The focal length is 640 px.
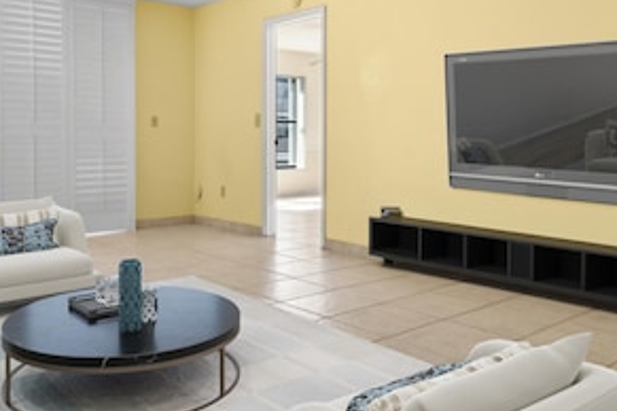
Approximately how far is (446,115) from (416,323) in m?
2.02

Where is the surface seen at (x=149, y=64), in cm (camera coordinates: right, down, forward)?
(-197, -178, 807)

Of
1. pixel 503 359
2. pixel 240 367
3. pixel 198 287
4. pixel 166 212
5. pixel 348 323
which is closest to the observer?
pixel 503 359

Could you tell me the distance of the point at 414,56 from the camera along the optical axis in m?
5.48

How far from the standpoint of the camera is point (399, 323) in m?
3.96

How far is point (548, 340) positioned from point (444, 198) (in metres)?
1.94

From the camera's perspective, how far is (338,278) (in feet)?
17.1

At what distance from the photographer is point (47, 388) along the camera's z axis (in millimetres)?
3044

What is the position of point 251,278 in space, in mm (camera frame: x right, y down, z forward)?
(-448, 581, 5248)

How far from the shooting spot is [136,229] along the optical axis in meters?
8.04

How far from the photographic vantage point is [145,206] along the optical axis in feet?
26.9

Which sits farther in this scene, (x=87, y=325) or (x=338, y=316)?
(x=338, y=316)

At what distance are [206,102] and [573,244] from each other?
5275 millimetres

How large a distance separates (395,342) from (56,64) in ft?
17.9

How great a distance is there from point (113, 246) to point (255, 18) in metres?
2.99

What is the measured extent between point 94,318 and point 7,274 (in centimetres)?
135

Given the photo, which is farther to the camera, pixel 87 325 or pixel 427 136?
pixel 427 136

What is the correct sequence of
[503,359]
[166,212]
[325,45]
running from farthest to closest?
[166,212], [325,45], [503,359]

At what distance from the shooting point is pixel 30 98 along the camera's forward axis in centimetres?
712

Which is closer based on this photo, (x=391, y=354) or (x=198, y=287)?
(x=391, y=354)

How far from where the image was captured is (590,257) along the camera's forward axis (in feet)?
13.6

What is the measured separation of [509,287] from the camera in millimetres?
4666

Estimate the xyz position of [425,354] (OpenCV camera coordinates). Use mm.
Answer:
(625, 785, 3397)
